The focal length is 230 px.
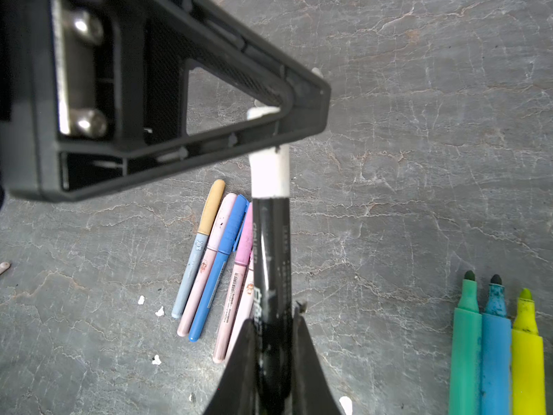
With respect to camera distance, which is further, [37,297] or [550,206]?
[37,297]

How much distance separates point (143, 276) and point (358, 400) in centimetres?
23.7

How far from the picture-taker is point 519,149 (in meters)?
0.19

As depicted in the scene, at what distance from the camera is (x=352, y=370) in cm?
18.5

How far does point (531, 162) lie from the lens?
0.19 metres

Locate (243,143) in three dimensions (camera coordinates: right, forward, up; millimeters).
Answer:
(-11, 81, 21)

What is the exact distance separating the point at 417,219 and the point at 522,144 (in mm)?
99

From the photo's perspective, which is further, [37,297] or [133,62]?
[37,297]

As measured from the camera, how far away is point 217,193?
10.04 inches

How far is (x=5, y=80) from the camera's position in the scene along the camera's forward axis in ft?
0.19

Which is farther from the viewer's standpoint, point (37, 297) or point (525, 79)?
point (37, 297)

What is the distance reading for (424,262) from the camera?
0.19 metres

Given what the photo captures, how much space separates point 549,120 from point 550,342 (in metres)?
0.16

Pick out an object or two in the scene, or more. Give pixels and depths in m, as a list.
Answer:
- black pen [272, 258]: 0.083 m

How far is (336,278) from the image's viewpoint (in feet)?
0.67

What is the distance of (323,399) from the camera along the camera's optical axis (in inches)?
2.26

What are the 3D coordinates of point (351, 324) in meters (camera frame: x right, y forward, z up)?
(0.060, 0.193, -0.088)

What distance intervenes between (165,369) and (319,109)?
0.26 meters
